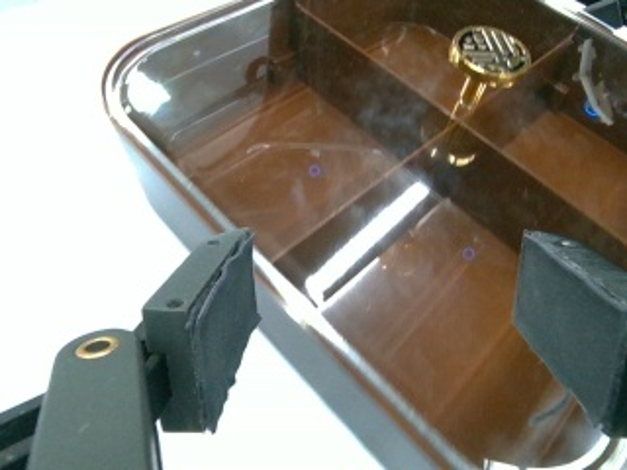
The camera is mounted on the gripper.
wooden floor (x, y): can't see any wooden floor
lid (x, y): (375, 187)
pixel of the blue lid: blue lid not found
